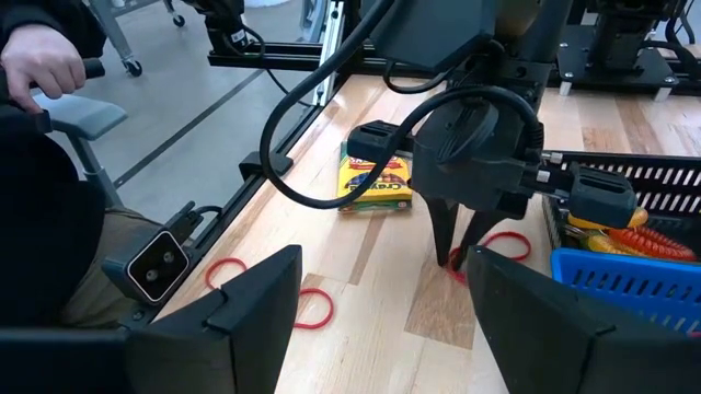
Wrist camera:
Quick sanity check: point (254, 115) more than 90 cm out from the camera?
yep
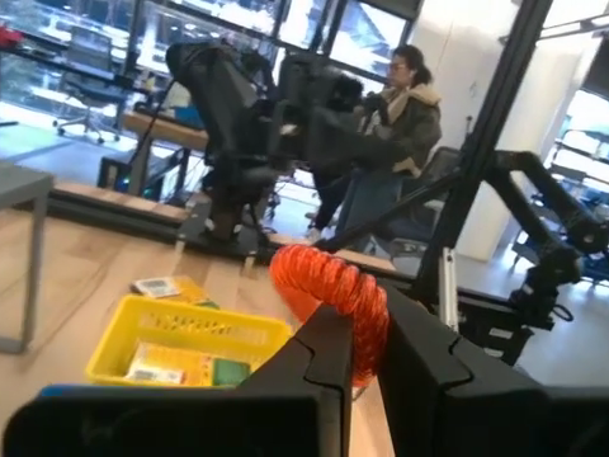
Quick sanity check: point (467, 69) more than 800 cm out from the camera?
nope
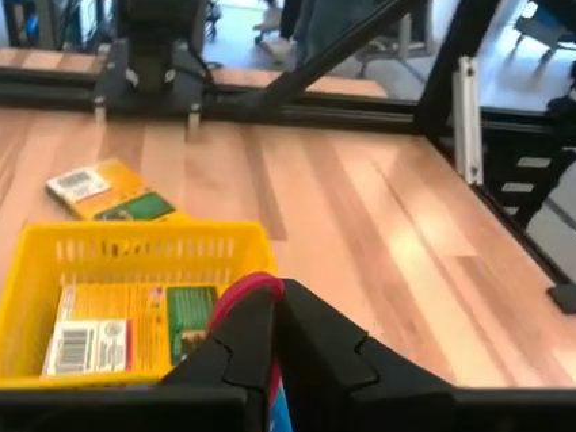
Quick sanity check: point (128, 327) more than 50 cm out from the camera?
nope
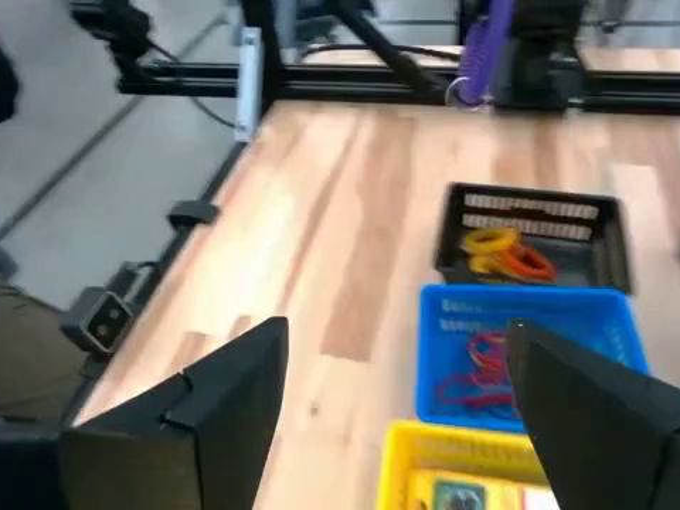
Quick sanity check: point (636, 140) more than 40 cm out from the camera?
yep
